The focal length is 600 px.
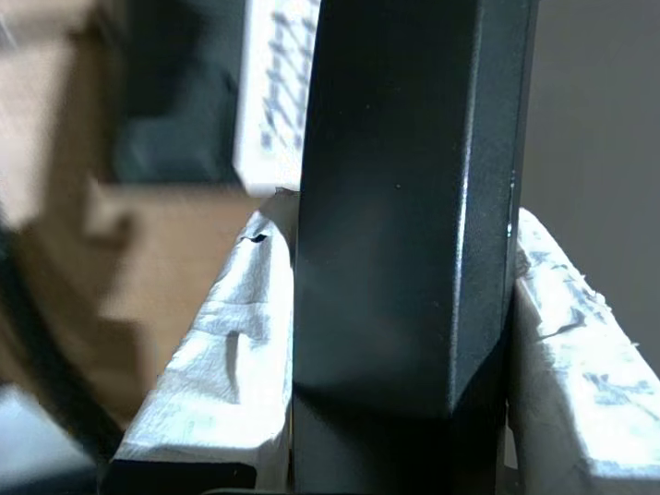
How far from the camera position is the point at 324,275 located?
9.2 centimetres

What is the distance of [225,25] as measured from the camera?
29.9 centimetres

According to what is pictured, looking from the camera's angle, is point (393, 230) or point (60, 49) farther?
point (60, 49)

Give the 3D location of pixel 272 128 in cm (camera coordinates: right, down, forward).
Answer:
(-3.1, -6.4, 32.7)

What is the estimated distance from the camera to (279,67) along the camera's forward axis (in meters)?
0.320

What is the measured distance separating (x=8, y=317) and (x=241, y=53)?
7.18 inches

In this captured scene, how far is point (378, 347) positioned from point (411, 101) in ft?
0.120

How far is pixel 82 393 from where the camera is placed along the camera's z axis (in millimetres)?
343

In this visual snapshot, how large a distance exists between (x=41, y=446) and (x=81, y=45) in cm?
47.3

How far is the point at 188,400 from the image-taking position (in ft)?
0.235

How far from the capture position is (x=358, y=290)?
3.52 inches

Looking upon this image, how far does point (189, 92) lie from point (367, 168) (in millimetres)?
230

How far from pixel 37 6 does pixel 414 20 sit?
276 mm

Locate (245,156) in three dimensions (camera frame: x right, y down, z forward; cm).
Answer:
(-4.5, -4.9, 32.4)

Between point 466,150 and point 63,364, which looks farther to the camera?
point 63,364

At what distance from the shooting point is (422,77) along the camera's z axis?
0.290 feet

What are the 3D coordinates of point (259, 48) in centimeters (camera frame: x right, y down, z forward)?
(-3.6, -10.3, 31.1)

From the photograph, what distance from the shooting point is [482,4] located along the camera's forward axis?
0.285ft

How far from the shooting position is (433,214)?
85mm
